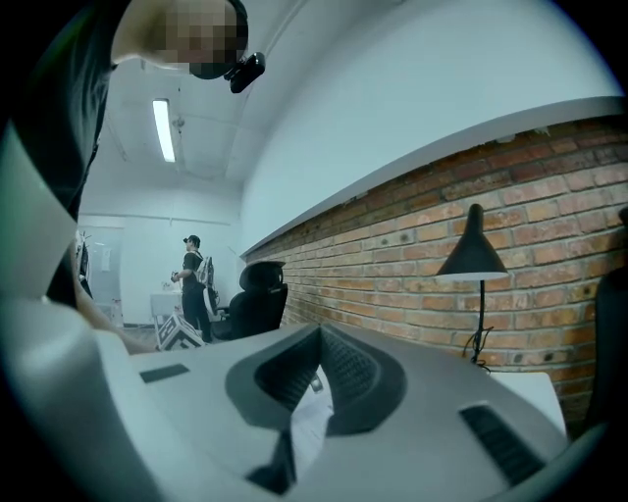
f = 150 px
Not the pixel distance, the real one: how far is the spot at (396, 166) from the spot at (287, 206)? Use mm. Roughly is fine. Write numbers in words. Seven hundred forty-nine millimetres
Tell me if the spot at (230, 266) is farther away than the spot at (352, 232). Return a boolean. True
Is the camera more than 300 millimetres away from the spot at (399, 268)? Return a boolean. True
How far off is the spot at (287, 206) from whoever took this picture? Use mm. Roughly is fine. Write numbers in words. One thousand eight millimetres
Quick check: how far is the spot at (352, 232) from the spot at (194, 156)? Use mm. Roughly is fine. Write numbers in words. Three thousand three hundred fifty millimetres
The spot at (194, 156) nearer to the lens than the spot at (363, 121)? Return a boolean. False
